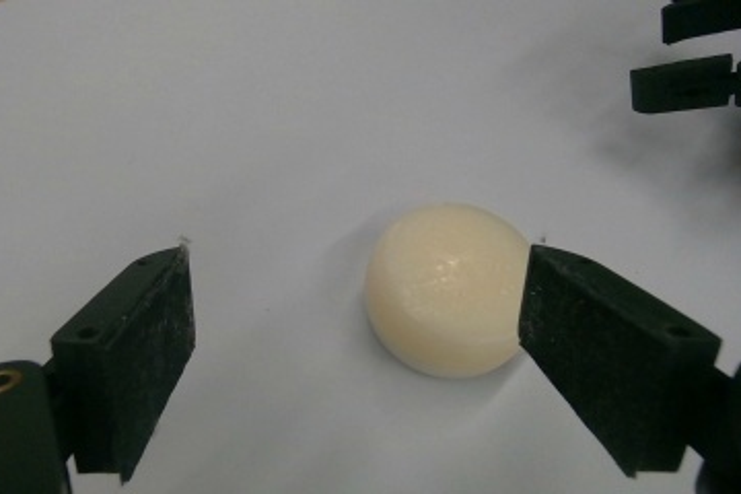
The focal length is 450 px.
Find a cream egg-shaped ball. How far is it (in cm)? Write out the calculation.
Pixel: (445, 274)
Edge pixels: (434, 375), (454, 203)
Size in pixels = √((454 − 434)² + (375 − 203)²) = 173 px
Physical size ≈ 6.7 cm
Distance = focal length × physical size ÷ size in pixels = 450 × 6.7 ÷ 173 = 17.4 cm
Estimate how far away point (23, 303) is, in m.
0.185
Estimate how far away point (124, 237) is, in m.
0.206
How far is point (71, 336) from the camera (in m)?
0.066
